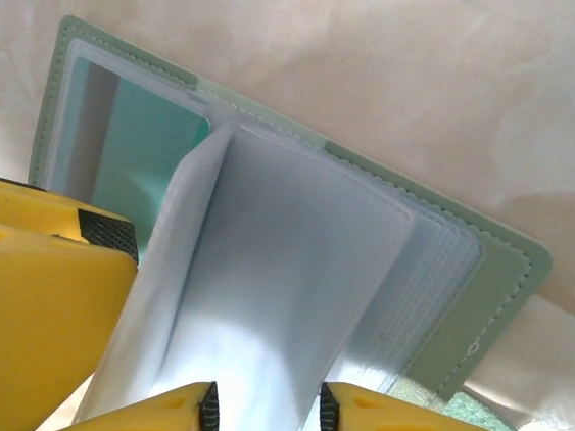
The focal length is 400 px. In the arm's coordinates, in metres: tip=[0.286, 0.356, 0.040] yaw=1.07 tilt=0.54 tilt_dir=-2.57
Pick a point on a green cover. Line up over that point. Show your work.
Green cover: at (516, 266)
Where the gripper would land: (312, 355)
Error right in the image ≈ 0.048 m
Error up in the image ≈ 0.032 m
Image right, in the arm's axes = (cos(yaw), sin(yaw)) = (cos(1.07), sin(1.07)) = (0.480, 0.877)
Image up, in the arm's axes = (-sin(yaw), cos(yaw)) = (-0.877, 0.480)
Move = error right × image right + error up × image up = 0.048 × (0.480, 0.877) + 0.032 × (-0.877, 0.480) = (-0.005, 0.057) m
New position = tip + move = (0.286, 0.356) + (-0.005, 0.057) = (0.281, 0.413) m
Distance to move = √((-0.005)² + 0.057²) = 0.057 m
Lined up to begin with (within 0.02 m)? 0.057 ≥ 0.02, so no
